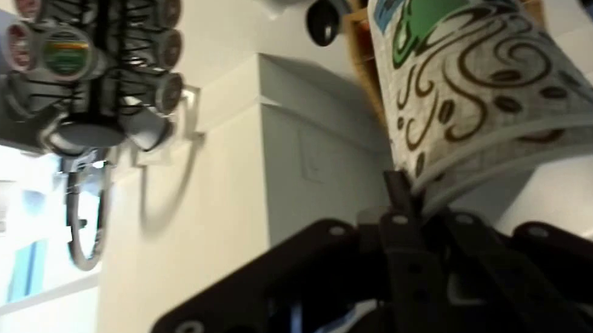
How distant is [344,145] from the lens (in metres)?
1.090

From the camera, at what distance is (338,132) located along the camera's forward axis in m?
1.071

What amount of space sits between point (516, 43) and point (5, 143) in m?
1.326

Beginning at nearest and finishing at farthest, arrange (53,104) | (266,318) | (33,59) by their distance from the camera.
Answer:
(266,318) → (33,59) → (53,104)

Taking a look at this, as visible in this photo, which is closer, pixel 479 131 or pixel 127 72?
pixel 479 131

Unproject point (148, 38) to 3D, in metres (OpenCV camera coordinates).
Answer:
(-0.175, -0.153, 0.539)

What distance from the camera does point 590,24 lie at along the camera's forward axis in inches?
35.86

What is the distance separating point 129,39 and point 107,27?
0.029 meters

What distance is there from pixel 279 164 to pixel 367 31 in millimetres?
482

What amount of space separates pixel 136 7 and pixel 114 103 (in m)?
0.117

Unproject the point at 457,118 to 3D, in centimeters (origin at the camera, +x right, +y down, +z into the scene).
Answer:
(5.1, -1.5, 13.7)

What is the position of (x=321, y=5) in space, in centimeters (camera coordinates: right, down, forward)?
(4.3, -28.2, 76.9)

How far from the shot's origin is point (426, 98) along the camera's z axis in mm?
150

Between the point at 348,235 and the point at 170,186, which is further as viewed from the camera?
the point at 170,186

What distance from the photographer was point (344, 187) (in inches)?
40.62

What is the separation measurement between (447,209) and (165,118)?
1.970ft

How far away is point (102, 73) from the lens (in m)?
0.508

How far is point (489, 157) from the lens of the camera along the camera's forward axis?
0.125 meters

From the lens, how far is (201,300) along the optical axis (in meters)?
0.096

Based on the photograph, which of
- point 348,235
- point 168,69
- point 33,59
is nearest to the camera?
point 348,235

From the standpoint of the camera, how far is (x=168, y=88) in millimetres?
606

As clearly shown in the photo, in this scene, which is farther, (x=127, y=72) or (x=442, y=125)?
(x=127, y=72)

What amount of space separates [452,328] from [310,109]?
0.942 meters
